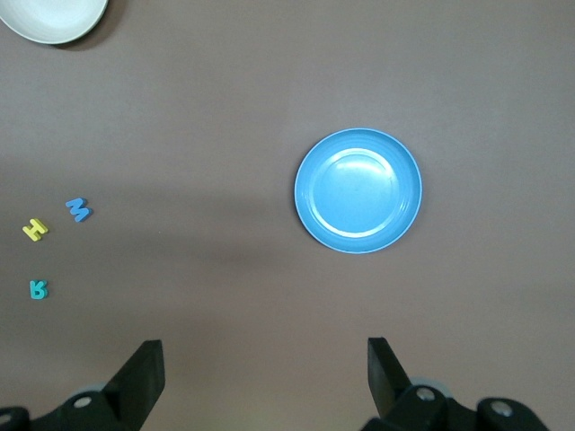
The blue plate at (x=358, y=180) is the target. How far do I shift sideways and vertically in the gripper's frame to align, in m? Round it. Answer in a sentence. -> Aligning the claw with the blue plate at (x=358, y=180) in the tool frame takes 0.12 metres right and 0.07 metres up.
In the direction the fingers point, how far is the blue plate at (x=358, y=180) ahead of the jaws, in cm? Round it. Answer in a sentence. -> The remaining forward travel before the fingers are even with the blue plate at (x=358, y=180) is 40 centimetres.
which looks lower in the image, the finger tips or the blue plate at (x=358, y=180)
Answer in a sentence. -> In the image, the finger tips appear lower than the blue plate at (x=358, y=180).
